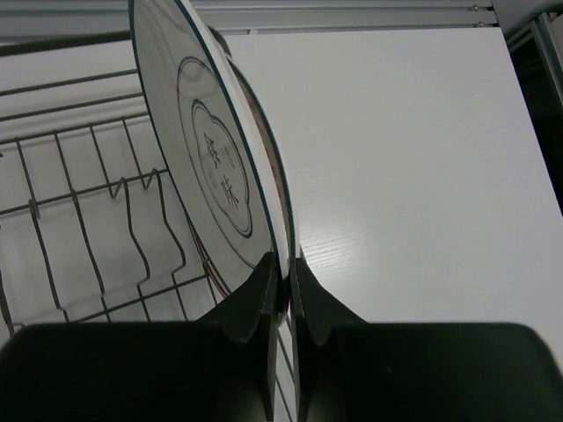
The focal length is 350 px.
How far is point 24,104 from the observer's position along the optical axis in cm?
33.0

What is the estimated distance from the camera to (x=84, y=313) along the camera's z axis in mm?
312

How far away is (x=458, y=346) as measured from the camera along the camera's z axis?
0.03 metres

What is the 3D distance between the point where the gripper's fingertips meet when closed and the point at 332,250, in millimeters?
245

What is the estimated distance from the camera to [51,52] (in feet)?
1.13

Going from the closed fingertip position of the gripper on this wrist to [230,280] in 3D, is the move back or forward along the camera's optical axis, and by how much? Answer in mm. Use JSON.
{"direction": "forward", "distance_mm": 75}

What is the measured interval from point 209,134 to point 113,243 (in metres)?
0.22

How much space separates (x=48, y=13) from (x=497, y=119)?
0.57m

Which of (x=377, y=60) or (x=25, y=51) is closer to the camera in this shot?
(x=25, y=51)

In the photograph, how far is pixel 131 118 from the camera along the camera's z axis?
0.35 metres

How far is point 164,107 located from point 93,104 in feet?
0.65

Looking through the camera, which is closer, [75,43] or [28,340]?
[28,340]

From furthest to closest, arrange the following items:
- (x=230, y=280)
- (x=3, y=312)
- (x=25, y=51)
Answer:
(x=25, y=51), (x=3, y=312), (x=230, y=280)

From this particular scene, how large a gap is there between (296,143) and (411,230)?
174 millimetres

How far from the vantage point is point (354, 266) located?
1.283ft

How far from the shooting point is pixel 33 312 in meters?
0.30

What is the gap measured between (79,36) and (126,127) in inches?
4.29

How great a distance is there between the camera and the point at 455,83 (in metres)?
0.48

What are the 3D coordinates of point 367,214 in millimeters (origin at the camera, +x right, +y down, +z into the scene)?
(93, 0, 407)

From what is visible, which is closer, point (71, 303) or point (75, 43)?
point (71, 303)

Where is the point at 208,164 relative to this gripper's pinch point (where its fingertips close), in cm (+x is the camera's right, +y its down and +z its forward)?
(-3.9, -4.8, 3.3)

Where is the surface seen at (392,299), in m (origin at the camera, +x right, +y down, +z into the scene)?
(0.120, 0.097, 0.396)

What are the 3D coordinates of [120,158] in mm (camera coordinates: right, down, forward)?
(-167, -57, 345)

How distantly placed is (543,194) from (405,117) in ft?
0.78

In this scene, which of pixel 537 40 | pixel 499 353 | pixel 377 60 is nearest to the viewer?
pixel 499 353

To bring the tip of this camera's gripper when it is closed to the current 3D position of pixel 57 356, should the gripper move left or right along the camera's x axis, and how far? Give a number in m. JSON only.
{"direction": "left", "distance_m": 0.018}

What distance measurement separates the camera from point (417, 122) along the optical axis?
45.3cm
